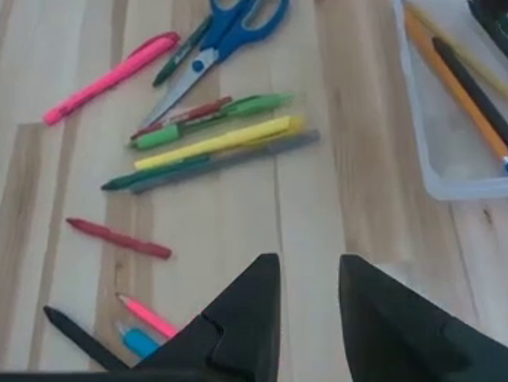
If a level laser beam moves downward across the image from its top, which of the thin pink pen at (164, 42) or the blue pen at (134, 343) does it cross first?
1. the thin pink pen
2. the blue pen
Answer:
1. the thin pink pen
Which side of the photo is the blue pen at (134, 343) on, right or left?
1. right
2. left
Answer:
2. left
